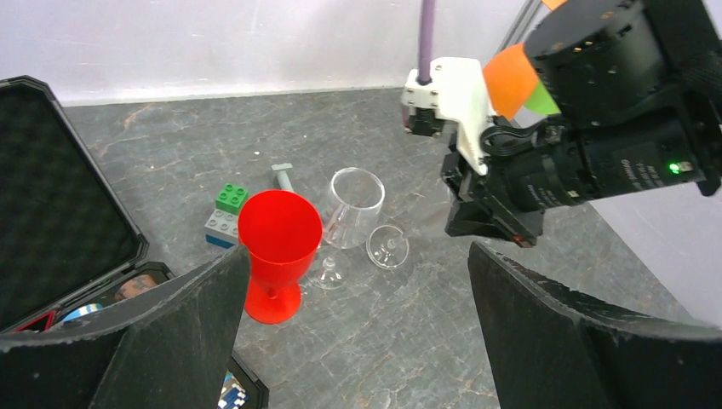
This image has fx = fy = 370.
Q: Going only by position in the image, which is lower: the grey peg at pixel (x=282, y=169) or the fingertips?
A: In the image, the fingertips appear lower than the grey peg at pixel (x=282, y=169).
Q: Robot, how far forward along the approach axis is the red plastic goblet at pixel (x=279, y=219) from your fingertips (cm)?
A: The red plastic goblet at pixel (x=279, y=219): 16.0 cm.
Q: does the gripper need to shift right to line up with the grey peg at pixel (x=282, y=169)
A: no
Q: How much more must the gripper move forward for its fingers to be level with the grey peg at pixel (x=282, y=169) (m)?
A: Still 0.328 m.
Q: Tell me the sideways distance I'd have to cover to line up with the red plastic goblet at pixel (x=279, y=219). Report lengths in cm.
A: 9.0 cm left to line up with the red plastic goblet at pixel (x=279, y=219).
